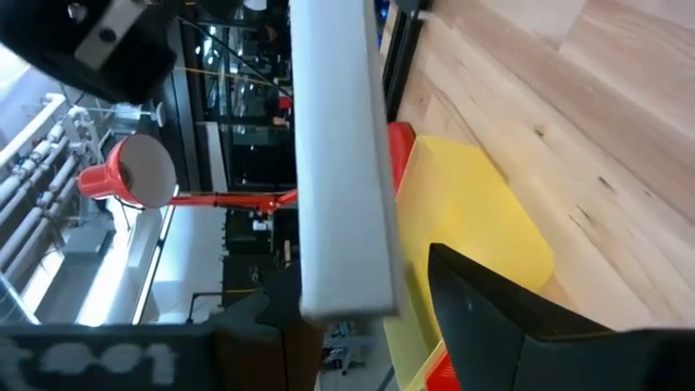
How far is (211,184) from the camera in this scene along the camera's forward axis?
471.3cm

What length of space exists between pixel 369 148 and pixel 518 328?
4.1cm

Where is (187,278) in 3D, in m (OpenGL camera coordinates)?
(-1.906, -0.933, -4.107)

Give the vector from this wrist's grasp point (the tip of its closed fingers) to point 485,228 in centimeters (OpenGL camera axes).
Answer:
(9.9, -0.5, -17.1)

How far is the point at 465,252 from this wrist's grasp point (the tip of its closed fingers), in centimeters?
33.1

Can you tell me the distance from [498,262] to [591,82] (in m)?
0.147

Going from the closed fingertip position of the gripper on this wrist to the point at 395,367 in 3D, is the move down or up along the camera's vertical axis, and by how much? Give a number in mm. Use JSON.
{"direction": "down", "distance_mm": 190}

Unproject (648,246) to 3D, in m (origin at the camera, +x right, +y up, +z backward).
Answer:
(0.183, -0.029, -0.212)

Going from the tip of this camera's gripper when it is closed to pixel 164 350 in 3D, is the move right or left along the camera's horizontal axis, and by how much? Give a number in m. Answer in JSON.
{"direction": "left", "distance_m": 0.029}

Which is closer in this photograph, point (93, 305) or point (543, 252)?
point (543, 252)

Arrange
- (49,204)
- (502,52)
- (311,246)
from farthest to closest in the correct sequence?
(49,204)
(502,52)
(311,246)

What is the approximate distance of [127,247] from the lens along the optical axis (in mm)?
4022

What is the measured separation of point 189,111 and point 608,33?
4.775m

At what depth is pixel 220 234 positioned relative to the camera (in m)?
4.504

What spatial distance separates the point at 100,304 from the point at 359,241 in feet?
14.592

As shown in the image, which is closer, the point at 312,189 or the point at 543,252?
the point at 312,189

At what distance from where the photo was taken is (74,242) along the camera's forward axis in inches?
142.74

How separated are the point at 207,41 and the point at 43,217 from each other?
8.310ft

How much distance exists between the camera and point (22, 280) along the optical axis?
3032 mm

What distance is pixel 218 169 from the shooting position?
15.310 ft

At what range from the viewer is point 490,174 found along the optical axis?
0.349 meters

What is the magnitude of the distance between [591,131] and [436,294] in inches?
9.04

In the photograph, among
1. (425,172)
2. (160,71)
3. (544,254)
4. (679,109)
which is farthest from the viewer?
(425,172)

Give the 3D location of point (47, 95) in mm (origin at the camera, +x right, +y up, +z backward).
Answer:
(-2936, 1010, -3374)

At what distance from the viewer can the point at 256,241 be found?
13.483 feet

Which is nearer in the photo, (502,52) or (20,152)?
(502,52)

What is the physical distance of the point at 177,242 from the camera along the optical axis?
14.360 feet
